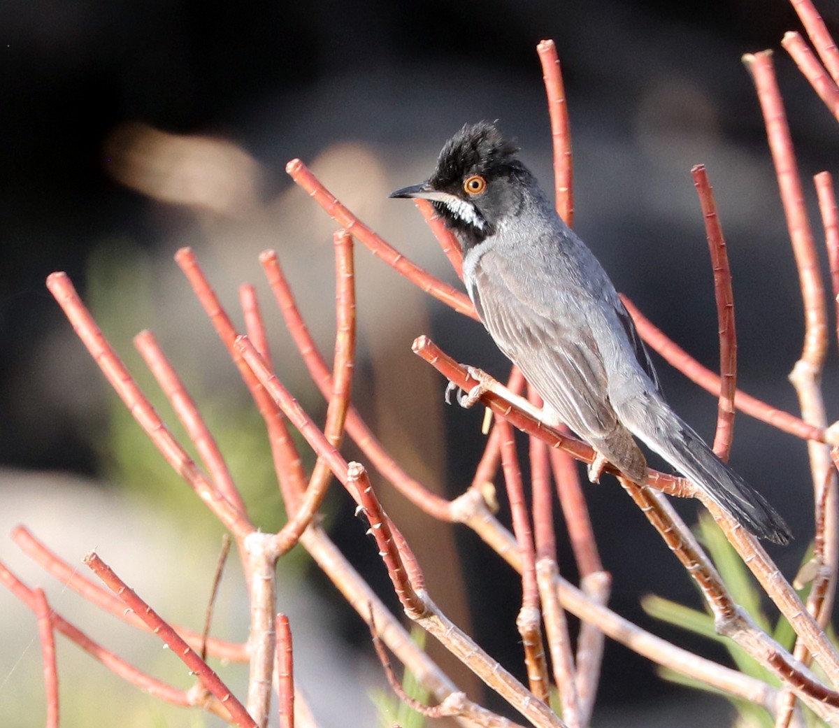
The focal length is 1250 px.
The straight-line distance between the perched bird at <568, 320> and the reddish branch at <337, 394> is 0.086 m.
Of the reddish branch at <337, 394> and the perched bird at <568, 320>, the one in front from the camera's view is the reddish branch.
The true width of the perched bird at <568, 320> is 0.033 m.
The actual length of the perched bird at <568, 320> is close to 0.139 m.
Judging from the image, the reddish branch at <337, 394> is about 0.072 m long.
